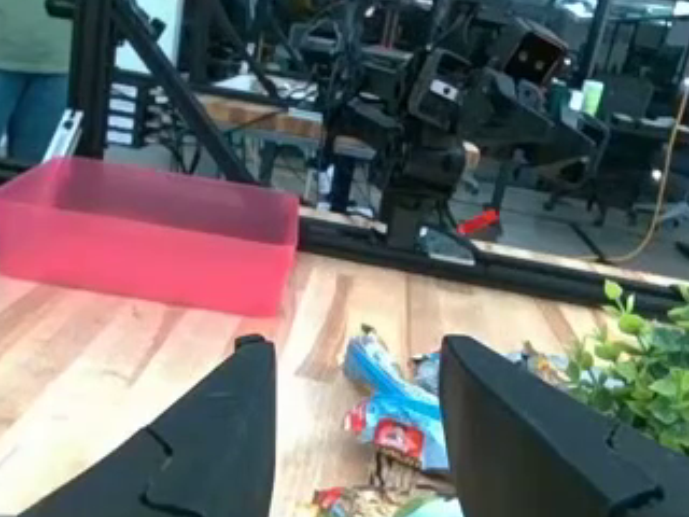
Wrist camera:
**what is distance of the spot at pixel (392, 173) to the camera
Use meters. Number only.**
0.736

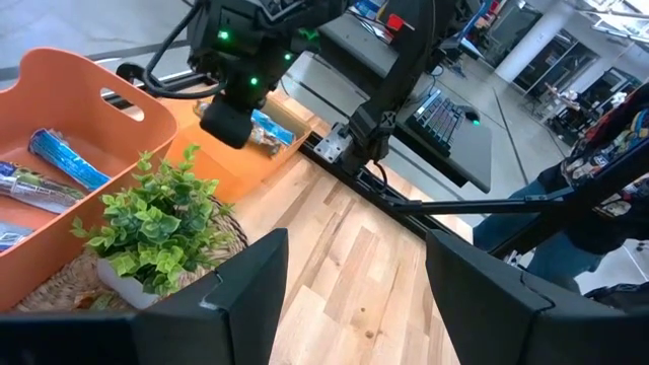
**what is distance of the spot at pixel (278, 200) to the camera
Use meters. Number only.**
0.570

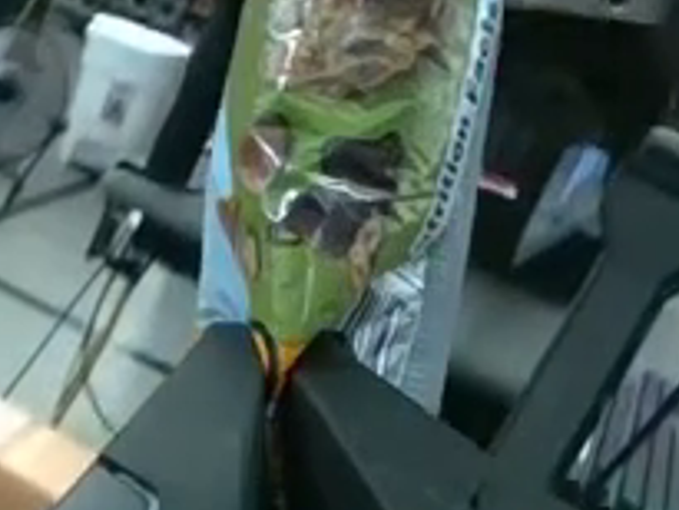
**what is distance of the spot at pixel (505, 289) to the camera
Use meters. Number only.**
1.124

